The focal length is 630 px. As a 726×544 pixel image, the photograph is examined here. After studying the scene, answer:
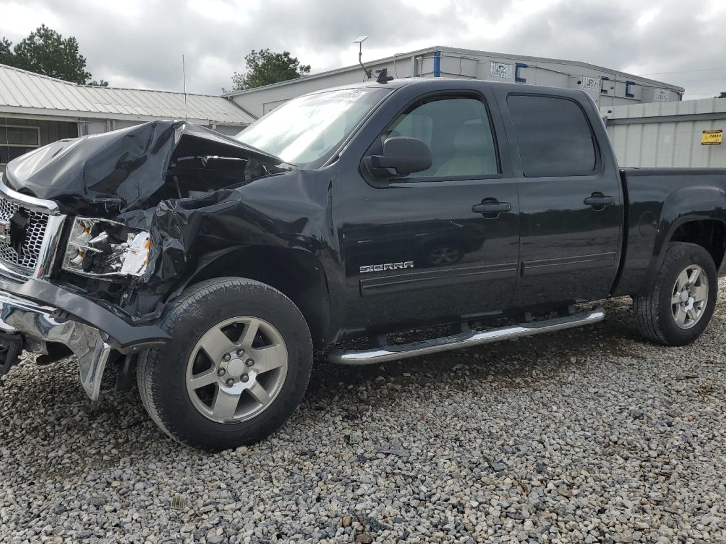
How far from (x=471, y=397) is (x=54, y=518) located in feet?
7.82

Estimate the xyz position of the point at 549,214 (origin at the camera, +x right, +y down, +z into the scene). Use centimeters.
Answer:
(121, -37, 412)

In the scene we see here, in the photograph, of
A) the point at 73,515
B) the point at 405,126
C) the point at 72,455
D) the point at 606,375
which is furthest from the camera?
the point at 606,375

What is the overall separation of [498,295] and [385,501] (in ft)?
5.64

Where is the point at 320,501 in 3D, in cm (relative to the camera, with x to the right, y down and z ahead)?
(-19, 100, 275)

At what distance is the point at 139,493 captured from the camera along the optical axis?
9.05 ft

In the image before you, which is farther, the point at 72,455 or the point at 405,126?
the point at 405,126

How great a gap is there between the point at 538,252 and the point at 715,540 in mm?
1992

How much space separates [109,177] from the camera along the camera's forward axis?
9.47 feet

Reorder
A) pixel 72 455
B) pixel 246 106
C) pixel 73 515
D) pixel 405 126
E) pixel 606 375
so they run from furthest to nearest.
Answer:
pixel 246 106 → pixel 606 375 → pixel 405 126 → pixel 72 455 → pixel 73 515

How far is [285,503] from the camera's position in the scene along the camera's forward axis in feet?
8.90

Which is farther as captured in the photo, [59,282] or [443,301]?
[443,301]

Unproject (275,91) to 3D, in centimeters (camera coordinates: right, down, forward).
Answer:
(-278, -575, 2026)

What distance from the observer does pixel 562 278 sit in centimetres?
429

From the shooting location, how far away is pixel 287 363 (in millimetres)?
3189

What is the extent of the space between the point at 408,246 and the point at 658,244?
2292mm

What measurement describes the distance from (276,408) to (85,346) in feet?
3.14

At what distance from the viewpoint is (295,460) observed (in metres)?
3.08

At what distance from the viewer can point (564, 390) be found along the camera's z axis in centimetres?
415

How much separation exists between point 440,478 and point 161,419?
131cm

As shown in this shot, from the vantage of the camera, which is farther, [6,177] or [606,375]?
[606,375]

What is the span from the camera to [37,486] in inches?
110

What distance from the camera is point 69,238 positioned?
9.53 feet
